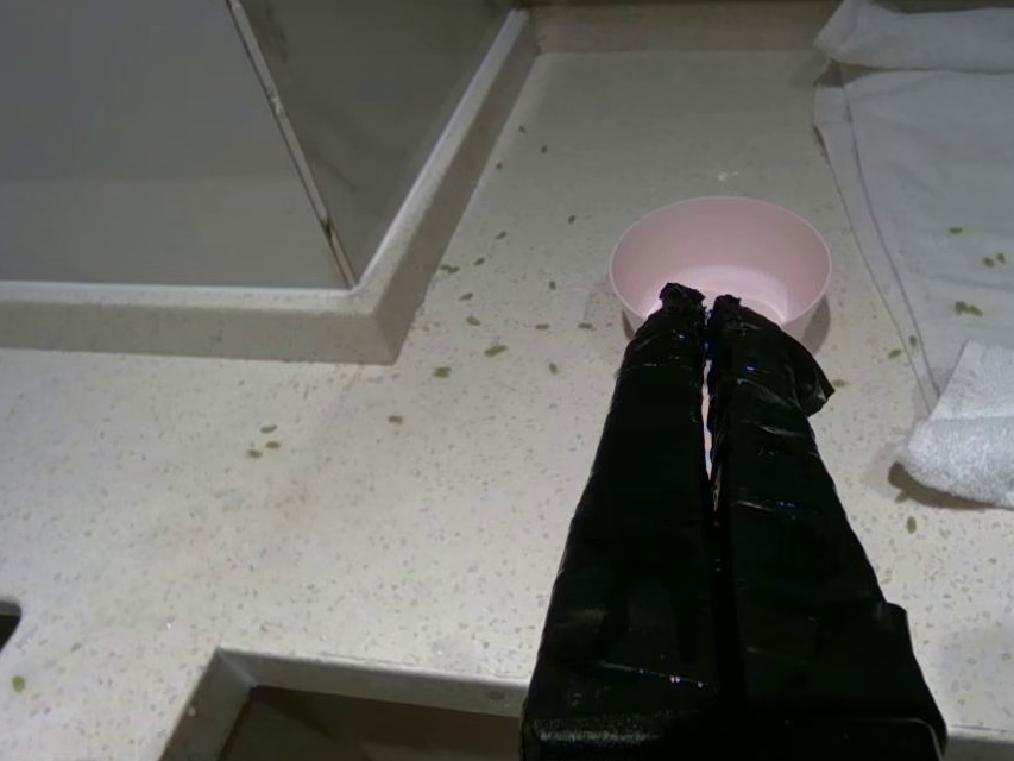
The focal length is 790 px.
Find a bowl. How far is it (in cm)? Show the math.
Position in the image: (720, 246)
Edge pixels: (610, 258), (830, 274)
Span in pixels = sqrt((830 - 610)^2 + (274 - 258)^2) = 221 px
Physical span ≈ 12.0 cm
Distance from the camera = focal length * physical span / span in pixels = 790 * 12.0 / 221 = 42.9 cm
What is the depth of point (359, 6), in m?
0.41
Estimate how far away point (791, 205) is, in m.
0.52
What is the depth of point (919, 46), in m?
0.60
